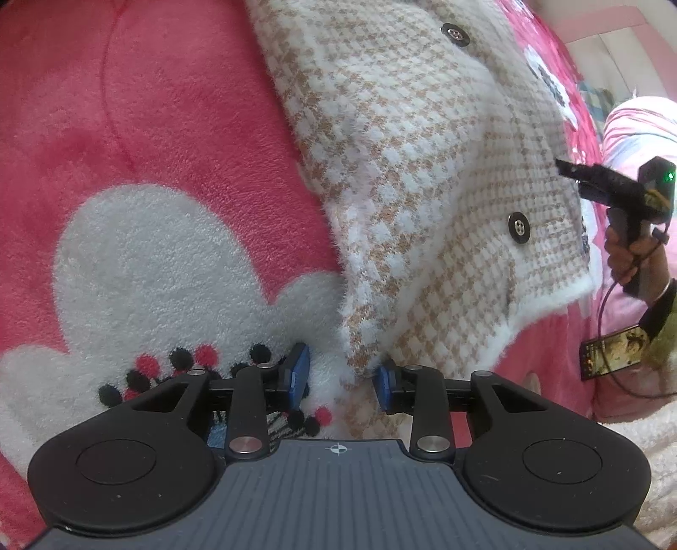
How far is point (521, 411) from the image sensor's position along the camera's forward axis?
0.261 feet

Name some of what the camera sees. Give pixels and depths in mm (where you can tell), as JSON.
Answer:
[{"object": "houndstooth cardigan", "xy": [423, 178]}, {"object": "pink blanket", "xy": [160, 127], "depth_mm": 112}]

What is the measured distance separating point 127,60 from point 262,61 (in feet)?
0.242

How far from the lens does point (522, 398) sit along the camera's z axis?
80mm

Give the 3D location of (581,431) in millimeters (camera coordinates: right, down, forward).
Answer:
(62, 39, 57)

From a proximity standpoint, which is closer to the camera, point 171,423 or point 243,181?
point 171,423

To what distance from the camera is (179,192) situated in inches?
4.62

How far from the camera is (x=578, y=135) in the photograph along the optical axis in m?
0.537

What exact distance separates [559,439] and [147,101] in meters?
0.190

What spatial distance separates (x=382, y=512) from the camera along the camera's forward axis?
4.6 cm

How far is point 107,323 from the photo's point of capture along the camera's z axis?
9.9cm

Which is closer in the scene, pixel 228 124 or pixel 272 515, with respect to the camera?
pixel 272 515

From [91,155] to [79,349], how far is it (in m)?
0.079

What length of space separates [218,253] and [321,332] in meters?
0.059

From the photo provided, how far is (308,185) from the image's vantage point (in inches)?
5.92

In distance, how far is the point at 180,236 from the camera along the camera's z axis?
117 millimetres

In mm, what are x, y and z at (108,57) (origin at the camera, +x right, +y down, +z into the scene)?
(-111, -108, 94)

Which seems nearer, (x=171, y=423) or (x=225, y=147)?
(x=171, y=423)
